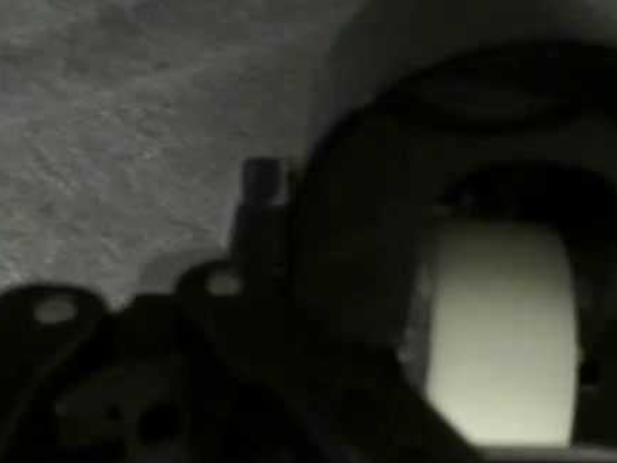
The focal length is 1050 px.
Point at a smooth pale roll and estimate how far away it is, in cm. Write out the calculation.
Pixel: (500, 386)
Opposite edges: (427, 332), (577, 332)
Apparent span = 577 - 427 = 150 px
Real span ≈ 2.1 cm
Depth = focal length * real span / apparent span = 1050 * 2.1 / 150 = 14.7 cm
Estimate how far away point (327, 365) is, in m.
0.10
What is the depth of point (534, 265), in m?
0.15
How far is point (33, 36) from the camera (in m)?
0.28
